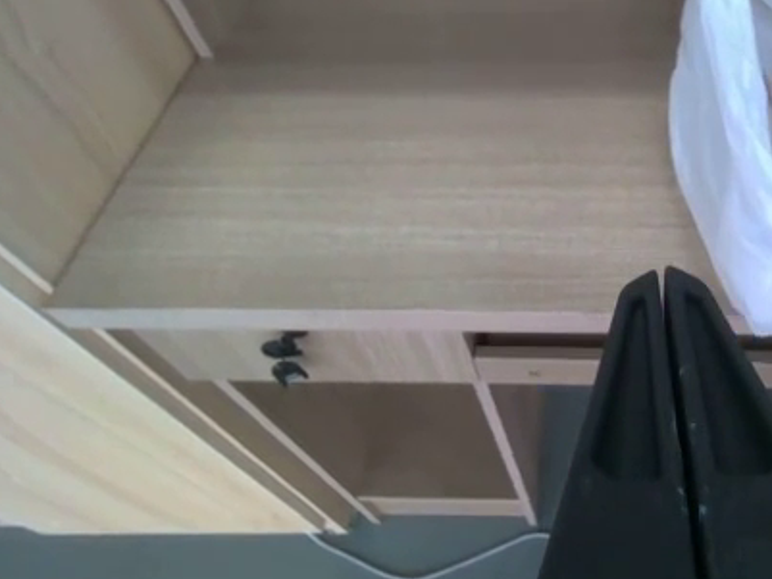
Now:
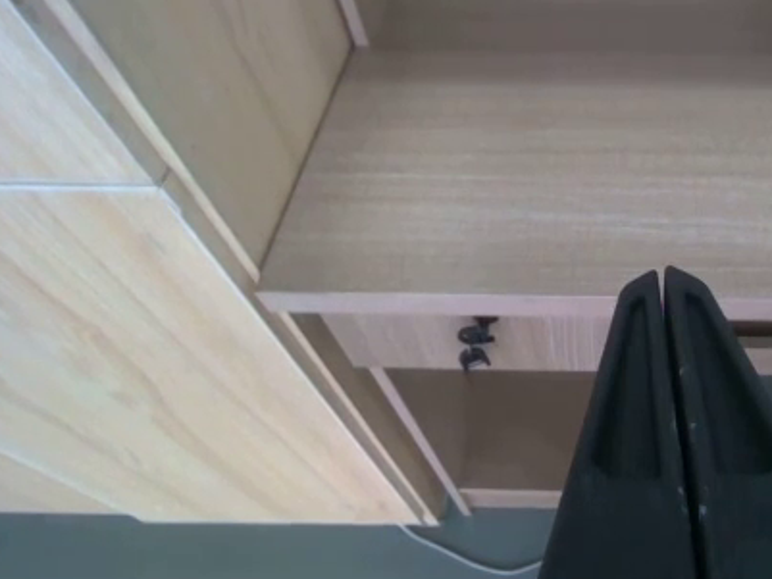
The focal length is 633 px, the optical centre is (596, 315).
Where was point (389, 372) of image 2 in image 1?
[236, 385]
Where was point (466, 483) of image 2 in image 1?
[369, 492]
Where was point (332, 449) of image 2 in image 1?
[198, 460]
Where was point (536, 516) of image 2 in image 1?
[445, 523]
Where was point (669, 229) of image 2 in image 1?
[471, 241]
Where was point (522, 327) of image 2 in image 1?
[337, 341]
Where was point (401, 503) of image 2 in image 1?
[293, 513]
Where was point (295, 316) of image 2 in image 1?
[110, 331]
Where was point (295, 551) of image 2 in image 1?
[203, 560]
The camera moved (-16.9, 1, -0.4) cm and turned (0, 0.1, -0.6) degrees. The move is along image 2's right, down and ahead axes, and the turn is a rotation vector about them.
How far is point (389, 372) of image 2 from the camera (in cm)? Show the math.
In image 1: (236, 385)
Lens distortion: small
Without the rotation = (236, 385) rotated by (0, -0.1, 0.6) degrees = (234, 381)
Parallax in x = 234 - 389 = -155 px
Pixels from centre = 234 - 596 = -362 px
Depth = (focal length × move right - pixels from centre × move ahead) / parallax = (633 × (-16.9) - (-362) × (-0.4)) / (-155) = (-10697.7 - 144.8) / (-155) = -10842.5 / (-155) = 70.0 cm
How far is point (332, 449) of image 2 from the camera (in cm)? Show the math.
In image 1: (198, 460)
Lens distortion: small
Without the rotation = (198, 460) rotated by (0, -0.1, 0.6) degrees = (195, 456)
Parallax in x = 195 - 332 = -137 px
Pixels from centre = 195 - 596 = -401 px
Depth = (focal length × move right - pixels from centre × move ahead) / parallax = (633 × (-16.9) - (-401) × (-0.4)) / (-137) = (-10697.7 - 160.4) / (-137) = -10858.1 / (-137) = 79.3 cm
